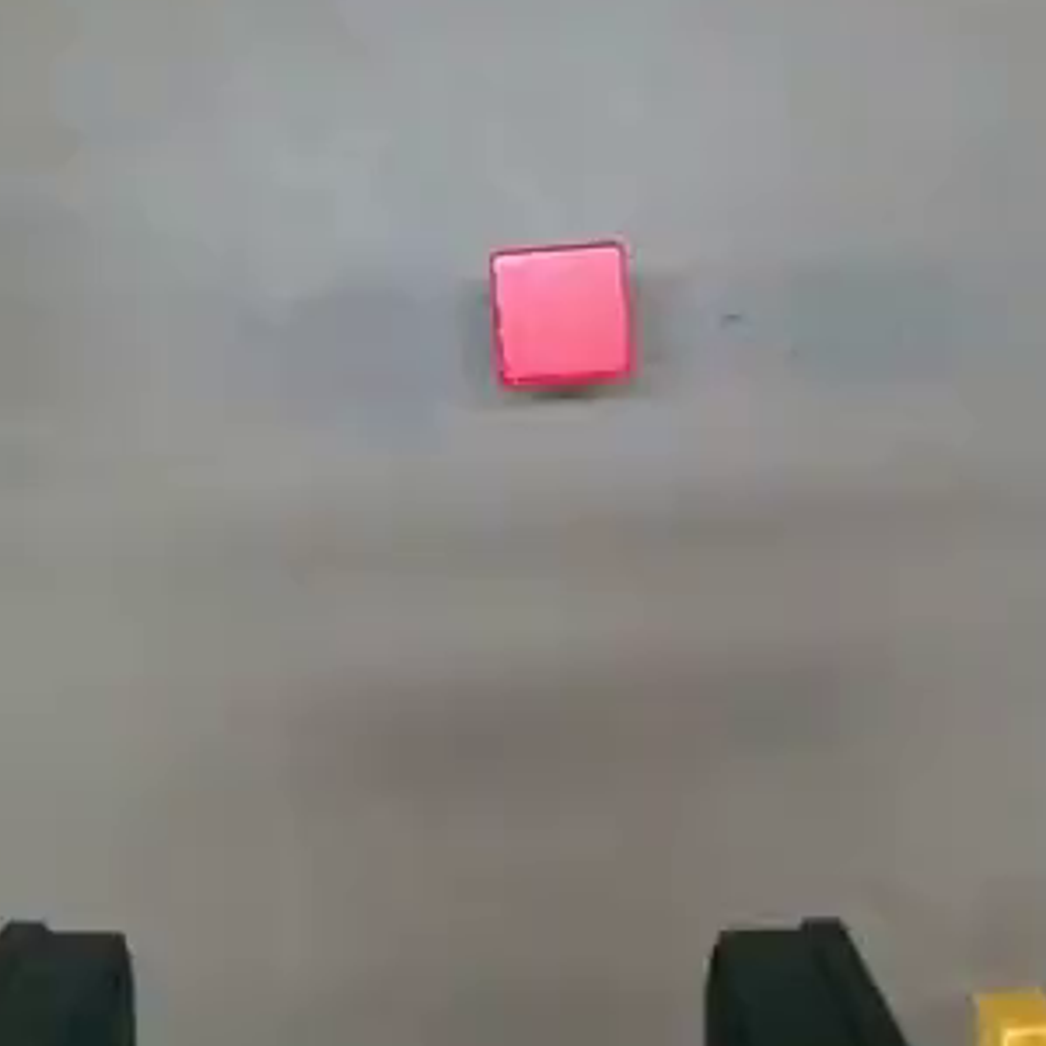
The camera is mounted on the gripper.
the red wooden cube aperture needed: 5 centimetres.
